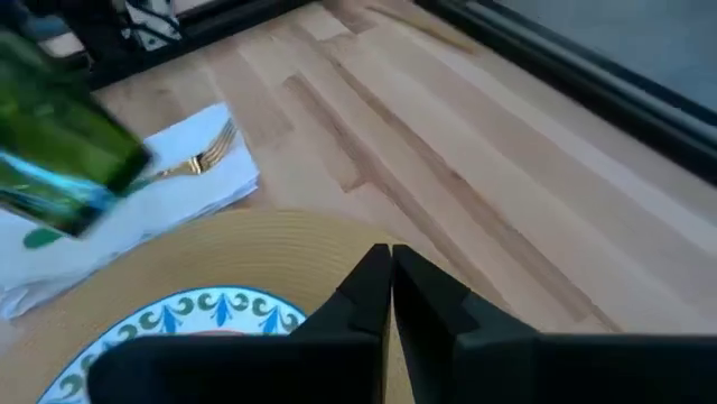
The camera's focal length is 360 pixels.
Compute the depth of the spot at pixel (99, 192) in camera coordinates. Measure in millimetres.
roughly 185 mm
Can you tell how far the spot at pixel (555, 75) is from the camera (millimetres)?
roughly 346 mm
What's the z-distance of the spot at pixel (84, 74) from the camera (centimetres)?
roughly 43.3 cm
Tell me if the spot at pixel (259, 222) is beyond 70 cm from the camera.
no
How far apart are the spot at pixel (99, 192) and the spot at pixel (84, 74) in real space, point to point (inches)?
roughly 13.7 in
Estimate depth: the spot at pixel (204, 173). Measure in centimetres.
roughly 32.5 cm
